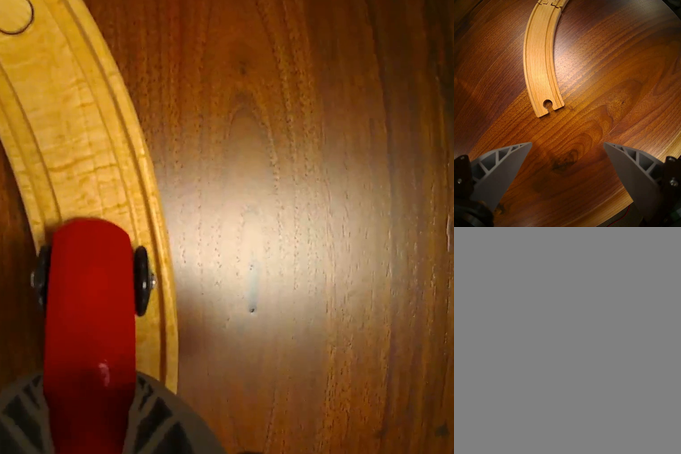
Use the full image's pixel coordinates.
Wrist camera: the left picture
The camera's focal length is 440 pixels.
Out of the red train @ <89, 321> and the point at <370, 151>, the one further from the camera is the point at <370, 151>.
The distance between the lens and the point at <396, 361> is 17 cm.
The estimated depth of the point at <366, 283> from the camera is 16 cm.
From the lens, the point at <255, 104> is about 15 cm away.
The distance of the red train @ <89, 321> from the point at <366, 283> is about 10 cm.
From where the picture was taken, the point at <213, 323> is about 15 cm away.
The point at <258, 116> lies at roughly 15 cm from the camera.
